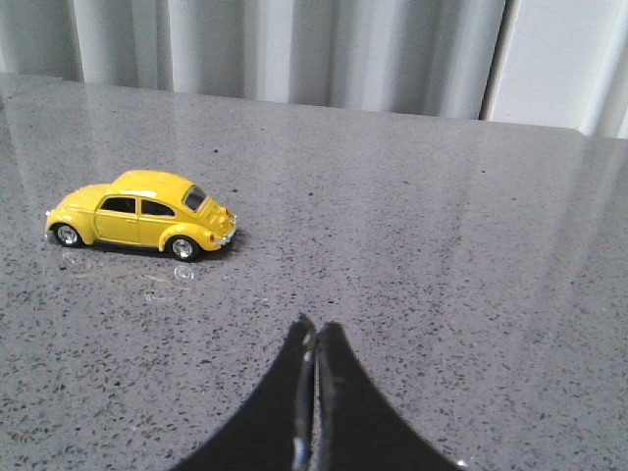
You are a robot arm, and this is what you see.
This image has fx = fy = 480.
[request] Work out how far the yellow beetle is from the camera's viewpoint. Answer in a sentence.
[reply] The camera is 0.273 metres from the yellow beetle.
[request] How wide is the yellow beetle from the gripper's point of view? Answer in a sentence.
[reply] I'd say 0.047 metres.
